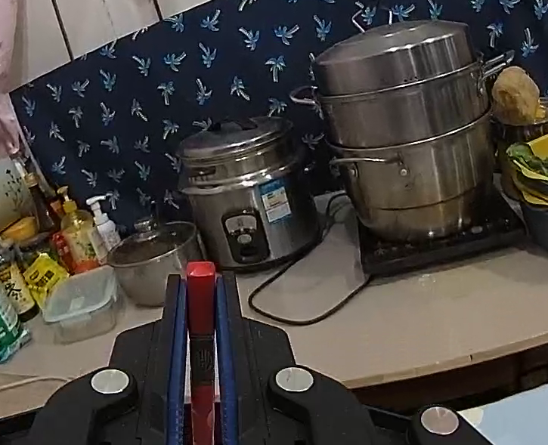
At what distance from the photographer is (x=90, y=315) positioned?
79.1cm

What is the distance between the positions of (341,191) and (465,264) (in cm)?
48.9

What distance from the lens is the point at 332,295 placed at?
30.20 inches

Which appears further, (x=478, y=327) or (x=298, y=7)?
(x=298, y=7)

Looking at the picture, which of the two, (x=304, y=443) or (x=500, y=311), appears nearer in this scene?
(x=304, y=443)

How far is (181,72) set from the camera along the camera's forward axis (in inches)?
40.72

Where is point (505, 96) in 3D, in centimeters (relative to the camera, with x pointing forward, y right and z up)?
(74.5, 42.1, 21.1)

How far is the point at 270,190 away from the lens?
2.750 feet

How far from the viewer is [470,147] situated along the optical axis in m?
0.68

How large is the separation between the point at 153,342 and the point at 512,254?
0.74 m

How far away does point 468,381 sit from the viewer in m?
0.66

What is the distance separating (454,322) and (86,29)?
112.2cm

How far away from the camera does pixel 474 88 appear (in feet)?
2.14

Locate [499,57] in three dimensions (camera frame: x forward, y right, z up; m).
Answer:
(0.851, 0.479, 0.323)

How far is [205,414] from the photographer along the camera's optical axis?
0.379ft

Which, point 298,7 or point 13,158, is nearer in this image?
point 298,7

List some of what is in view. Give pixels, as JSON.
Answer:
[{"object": "brighter red chopstick", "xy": [202, 333]}]

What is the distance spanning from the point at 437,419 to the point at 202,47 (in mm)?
1041
